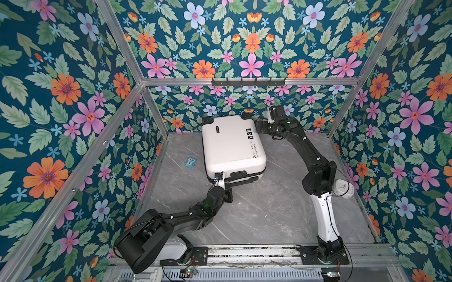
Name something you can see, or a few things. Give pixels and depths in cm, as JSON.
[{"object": "black hook rack", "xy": [241, 82], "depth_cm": 94.1}, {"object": "aluminium mounting rail", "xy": [272, 256], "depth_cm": 76.1}, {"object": "small teal owl toy", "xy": [190, 163], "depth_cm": 104.4}]
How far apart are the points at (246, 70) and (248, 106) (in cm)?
23.7
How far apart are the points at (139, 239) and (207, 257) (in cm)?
40.2
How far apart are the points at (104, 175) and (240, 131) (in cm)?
64.3
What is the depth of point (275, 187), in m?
0.96
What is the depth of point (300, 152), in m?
0.66
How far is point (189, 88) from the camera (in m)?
0.99
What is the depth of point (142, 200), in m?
0.96
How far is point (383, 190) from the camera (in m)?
0.83
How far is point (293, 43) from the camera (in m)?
0.81
